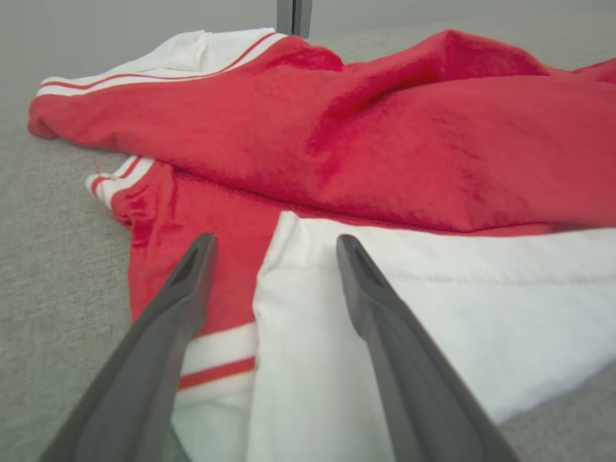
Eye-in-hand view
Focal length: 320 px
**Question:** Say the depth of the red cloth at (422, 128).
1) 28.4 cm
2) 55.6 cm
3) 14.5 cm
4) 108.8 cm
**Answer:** 3

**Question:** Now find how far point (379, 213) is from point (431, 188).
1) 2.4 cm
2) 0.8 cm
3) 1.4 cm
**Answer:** 1

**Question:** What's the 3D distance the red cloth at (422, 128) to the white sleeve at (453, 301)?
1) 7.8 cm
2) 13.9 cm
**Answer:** 1

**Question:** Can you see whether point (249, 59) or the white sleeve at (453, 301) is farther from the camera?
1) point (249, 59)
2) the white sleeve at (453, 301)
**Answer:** 1

